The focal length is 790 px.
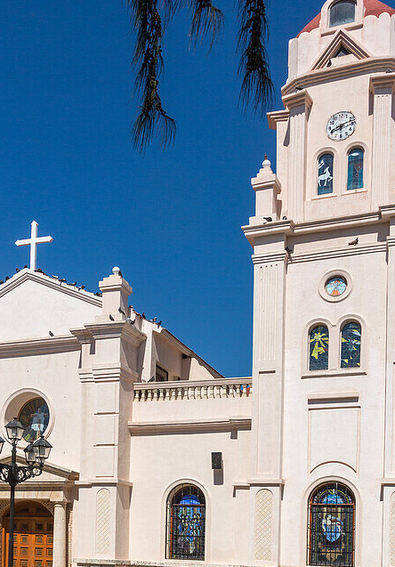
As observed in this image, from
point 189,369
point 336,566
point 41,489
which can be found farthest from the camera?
point 189,369

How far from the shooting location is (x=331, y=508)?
1917 centimetres

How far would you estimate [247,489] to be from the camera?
804 inches

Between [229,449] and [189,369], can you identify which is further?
[189,369]

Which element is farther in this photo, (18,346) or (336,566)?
(18,346)

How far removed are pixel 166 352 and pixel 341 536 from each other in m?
9.63

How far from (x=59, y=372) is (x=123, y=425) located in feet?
9.07

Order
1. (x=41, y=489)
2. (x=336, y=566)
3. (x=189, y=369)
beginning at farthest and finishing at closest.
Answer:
(x=189, y=369) > (x=41, y=489) > (x=336, y=566)

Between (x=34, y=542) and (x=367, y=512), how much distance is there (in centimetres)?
1004

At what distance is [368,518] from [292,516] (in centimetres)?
189

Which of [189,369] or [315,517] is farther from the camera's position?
[189,369]

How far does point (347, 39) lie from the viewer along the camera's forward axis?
21769mm

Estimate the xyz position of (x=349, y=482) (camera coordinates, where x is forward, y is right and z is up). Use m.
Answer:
(19.01, 3.61, -4.76)

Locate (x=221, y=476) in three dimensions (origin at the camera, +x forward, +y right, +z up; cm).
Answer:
(2090, 62, -512)

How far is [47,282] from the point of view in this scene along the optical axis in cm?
2411

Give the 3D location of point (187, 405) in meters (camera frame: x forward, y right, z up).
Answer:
(21.80, -0.28, -3.37)

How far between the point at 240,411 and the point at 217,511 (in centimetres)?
268

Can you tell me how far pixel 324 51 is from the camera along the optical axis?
22.0 meters

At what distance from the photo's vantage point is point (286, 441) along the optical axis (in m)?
19.9

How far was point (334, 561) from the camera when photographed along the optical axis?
61.8 feet

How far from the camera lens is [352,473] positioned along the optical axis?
62.5 feet

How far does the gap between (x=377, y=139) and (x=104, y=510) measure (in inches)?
478

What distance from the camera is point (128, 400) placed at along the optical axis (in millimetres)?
22335
